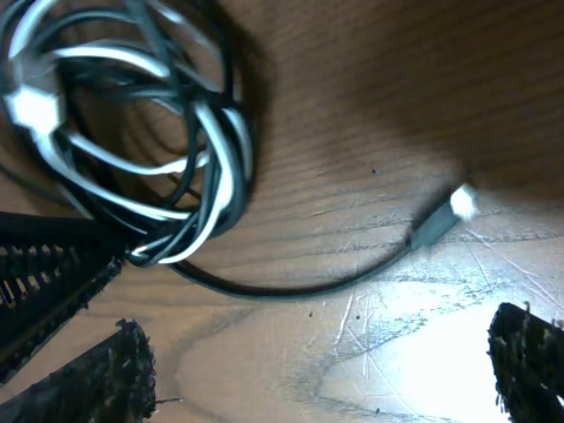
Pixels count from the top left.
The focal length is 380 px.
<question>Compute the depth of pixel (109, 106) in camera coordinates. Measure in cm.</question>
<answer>21.0 cm</answer>
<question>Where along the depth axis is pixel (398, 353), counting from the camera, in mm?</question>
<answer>159 mm</answer>
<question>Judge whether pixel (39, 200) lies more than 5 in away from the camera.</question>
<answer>Yes</answer>
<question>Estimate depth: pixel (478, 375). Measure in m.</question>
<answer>0.144 m</answer>
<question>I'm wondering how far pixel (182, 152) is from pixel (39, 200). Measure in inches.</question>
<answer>5.0 in</answer>
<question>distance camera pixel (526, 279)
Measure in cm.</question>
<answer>12.9 cm</answer>
